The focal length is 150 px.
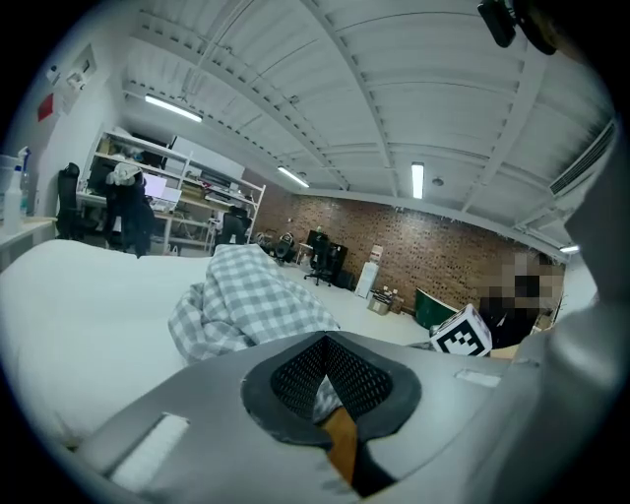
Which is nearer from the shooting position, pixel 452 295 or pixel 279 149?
pixel 452 295

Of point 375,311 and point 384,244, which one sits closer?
point 375,311

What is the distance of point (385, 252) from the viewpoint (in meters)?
3.510

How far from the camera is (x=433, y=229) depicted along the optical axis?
2923 millimetres

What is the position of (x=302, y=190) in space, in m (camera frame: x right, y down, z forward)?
(-0.558, -2.381, 5.126)

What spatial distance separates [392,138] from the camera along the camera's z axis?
1.805m

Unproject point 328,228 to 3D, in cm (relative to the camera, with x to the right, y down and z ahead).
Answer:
(31.6, -82.0, 448.2)

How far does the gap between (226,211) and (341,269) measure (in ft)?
10.649

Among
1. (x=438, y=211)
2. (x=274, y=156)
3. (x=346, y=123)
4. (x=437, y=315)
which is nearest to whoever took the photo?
(x=346, y=123)

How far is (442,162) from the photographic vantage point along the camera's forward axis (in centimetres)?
178.0

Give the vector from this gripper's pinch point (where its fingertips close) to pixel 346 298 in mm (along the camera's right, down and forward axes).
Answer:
(614, 876, 2968)

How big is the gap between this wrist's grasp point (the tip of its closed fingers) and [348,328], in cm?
205.6

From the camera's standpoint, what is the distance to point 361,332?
6.111 ft

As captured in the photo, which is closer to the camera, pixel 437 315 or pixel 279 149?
pixel 437 315

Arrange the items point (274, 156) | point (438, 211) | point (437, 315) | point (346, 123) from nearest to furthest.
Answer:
point (346, 123) → point (437, 315) → point (438, 211) → point (274, 156)

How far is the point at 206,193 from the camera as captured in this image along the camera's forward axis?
8.605 feet

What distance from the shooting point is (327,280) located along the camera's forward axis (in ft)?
12.704

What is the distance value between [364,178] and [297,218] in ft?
8.722

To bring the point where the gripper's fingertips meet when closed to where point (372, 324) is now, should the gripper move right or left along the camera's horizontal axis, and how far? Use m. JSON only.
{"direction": "right", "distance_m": 0.869}

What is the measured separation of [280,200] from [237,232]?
3.750 meters

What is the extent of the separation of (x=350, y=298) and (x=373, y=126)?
3113 mm

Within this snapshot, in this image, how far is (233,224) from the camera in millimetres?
2442

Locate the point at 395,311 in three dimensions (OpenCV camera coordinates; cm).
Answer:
(171.7, 124.8, 296.7)

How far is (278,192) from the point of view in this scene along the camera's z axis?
5.904m

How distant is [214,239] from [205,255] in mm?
380

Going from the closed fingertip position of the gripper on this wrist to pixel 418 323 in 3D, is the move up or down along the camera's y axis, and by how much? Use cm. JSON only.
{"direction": "down", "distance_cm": 139.6}

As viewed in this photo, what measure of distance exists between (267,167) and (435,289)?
18.300 feet
